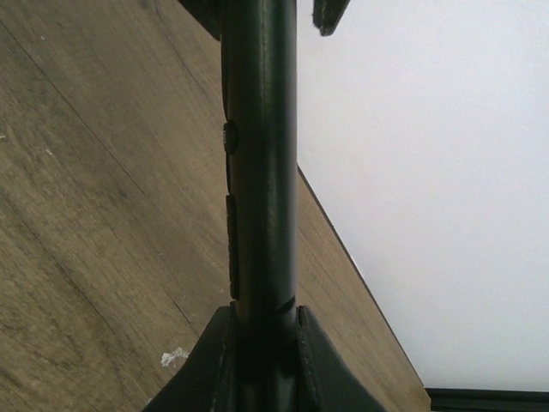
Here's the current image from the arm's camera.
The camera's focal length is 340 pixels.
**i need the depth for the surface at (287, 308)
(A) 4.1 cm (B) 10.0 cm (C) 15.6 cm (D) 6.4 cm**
(D)

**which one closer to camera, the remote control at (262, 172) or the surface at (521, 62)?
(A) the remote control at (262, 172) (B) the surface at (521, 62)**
(A)

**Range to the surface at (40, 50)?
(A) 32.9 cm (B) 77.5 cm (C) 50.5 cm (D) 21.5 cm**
(D)

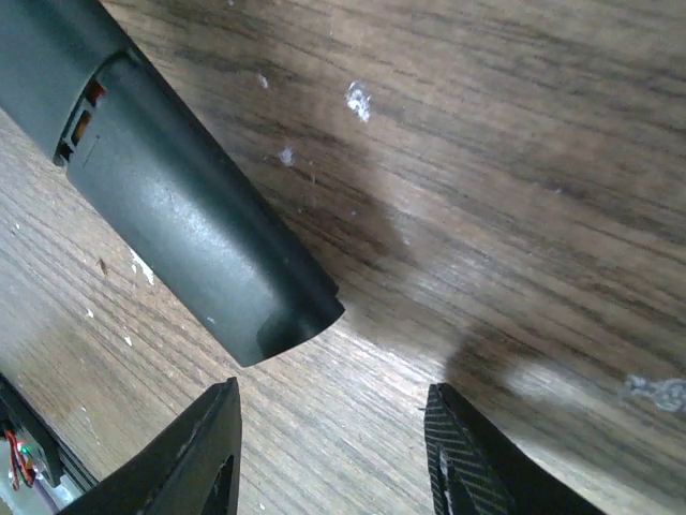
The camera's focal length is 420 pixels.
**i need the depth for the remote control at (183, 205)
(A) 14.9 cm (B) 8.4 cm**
(B)

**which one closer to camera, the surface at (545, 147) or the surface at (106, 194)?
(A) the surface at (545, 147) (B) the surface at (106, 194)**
(A)

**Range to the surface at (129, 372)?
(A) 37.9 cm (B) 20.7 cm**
(B)

